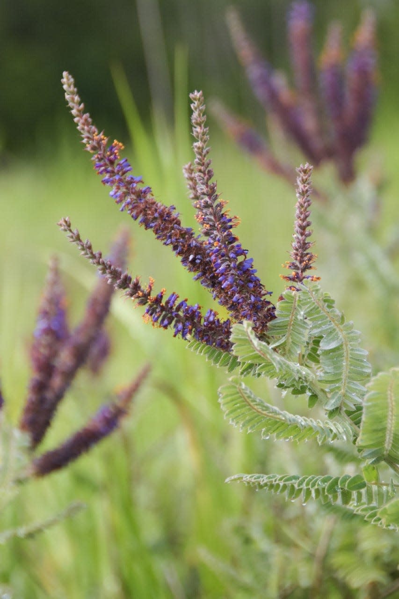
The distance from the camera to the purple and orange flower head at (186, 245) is 14.0 inches.
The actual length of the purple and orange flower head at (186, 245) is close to 4.7 inches.
